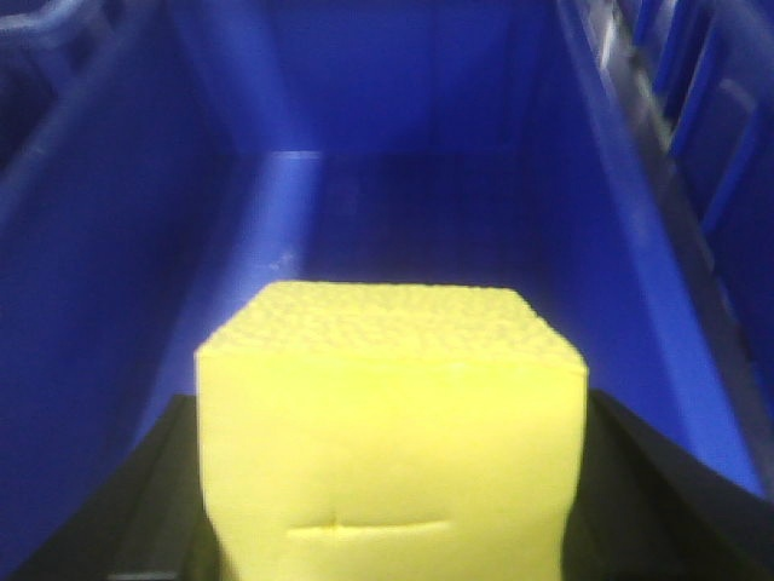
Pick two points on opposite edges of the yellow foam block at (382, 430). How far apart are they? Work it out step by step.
Physical size ≈ 5.2 cm
Edges: (198, 430), (584, 430)
Size in pixels = 584 − 198 = 386 px
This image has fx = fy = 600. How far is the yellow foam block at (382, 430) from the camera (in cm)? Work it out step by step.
Depth = focal length × physical size ÷ size in pixels = 600 × 5.2 ÷ 386 = 8.1 cm
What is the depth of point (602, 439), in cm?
9.3
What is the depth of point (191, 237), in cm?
53.3
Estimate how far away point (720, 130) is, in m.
0.48
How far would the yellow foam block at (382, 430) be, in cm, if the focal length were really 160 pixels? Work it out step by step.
Depth = focal length × physical size ÷ size in pixels = 160 × 5.2 ÷ 386 = 2.2 cm
